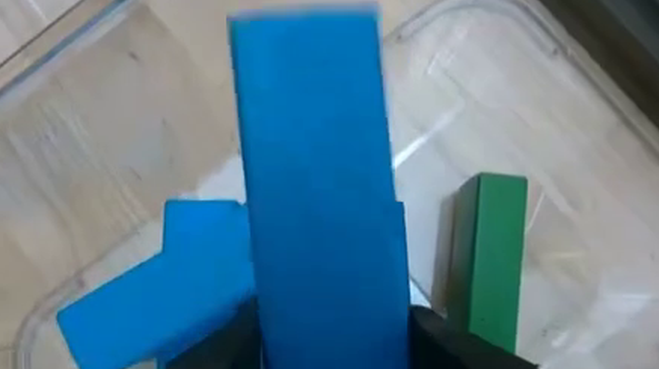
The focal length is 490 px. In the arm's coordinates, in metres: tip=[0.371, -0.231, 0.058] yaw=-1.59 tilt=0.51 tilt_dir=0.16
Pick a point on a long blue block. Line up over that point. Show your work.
Long blue block: at (317, 229)
Where the gripper would land: (336, 329)
Gap right in the image ≈ -0.003 m
Gap up in the image ≈ 0.020 m
Image right, in the arm's axes = (cos(yaw), sin(yaw)) = (cos(-1.59), sin(-1.59)) = (-0.019, -1.000)
Image up, in the arm's axes = (-sin(yaw), cos(yaw)) = (1.000, -0.019)
Move = gap right × image right + gap up × image up = -0.003 × (-0.019, -1.000) + 0.020 × (1.000, -0.019) = (0.020, 0.003) m
New position = tip + move = (0.371, -0.231) + (0.020, 0.003) = (0.391, -0.228) m
Length of the move = √(0.020² + 0.003²) = 0.02022 m
Lined up before moving (within 0.02 m)? 0.02022 ≥ 0.02, so no
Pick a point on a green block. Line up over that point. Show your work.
Green block: at (490, 259)
Where the gripper would land: (336, 329)
Gap right in the image ≈ 0.045 m
Gap up in the image ≈ 0.020 m
Image right, in the arm's axes = (cos(yaw), sin(yaw)) = (cos(-1.59), sin(-1.59)) = (-0.019, -1.000)
Image up, in the arm's axes = (-sin(yaw), cos(yaw)) = (1.000, -0.019)
Move = gap right × image right + gap up × image up = 0.045 × (-0.019, -1.000) + 0.020 × (1.000, -0.019) = (0.019, -0.045) m
New position = tip + move = (0.371, -0.231) + (0.019, -0.045) = (0.390, -0.276) m
Length of the move = √(0.019² + (-0.045)²) = 0.049 m
Lined up before moving (within 0.02 m)? 0.049 ≥ 0.02, so no
